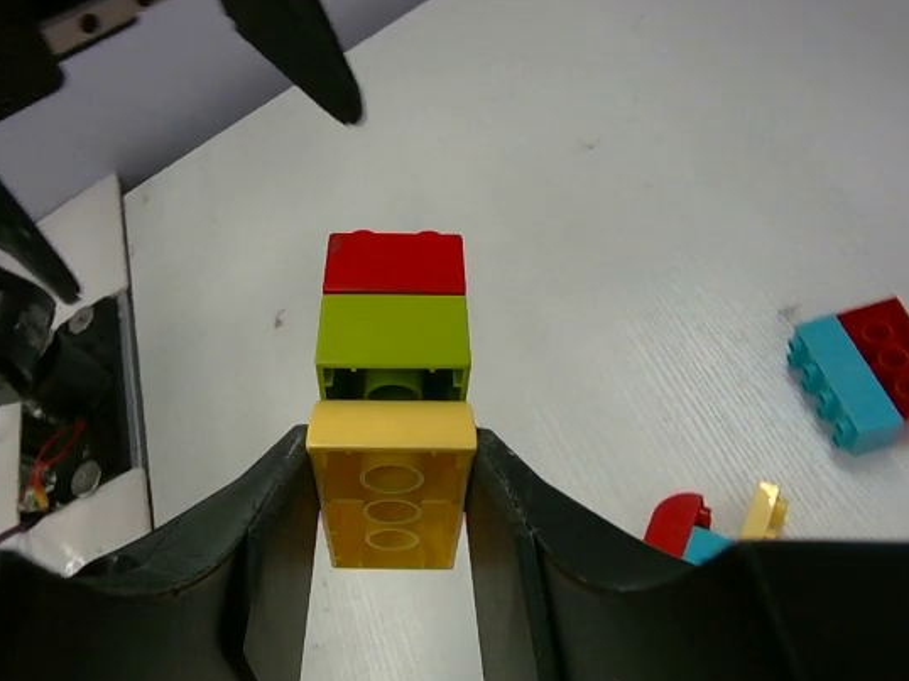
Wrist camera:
From the viewpoint of this photo, the lime green lego seen at (414, 337) is 138 mm away.
Along its longest axis, the red lego seen at (365, 261) measures 31 mm.
Measured from the camera, the red lego seen at (365, 261) is 150 mm away.
From the viewpoint of this photo, the yellow brick seen at (391, 460) is 128 mm away.
A string stretched from the lime green lego seen at (414, 337) to the red lego seen at (365, 261) would measure 24 mm.
